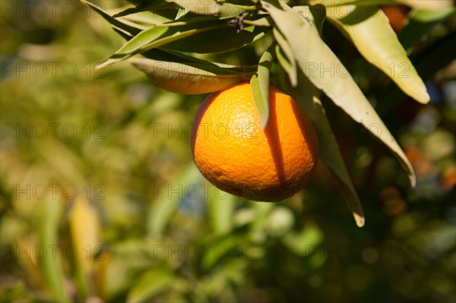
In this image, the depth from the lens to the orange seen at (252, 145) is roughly 0.45 meters.
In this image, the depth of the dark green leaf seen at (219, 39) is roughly 0.46 meters.
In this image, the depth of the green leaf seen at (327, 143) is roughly 0.46 meters.
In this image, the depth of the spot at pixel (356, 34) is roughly 0.46 meters.
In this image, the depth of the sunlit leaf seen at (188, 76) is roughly 0.44 meters.
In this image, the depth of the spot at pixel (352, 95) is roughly 0.41 meters.
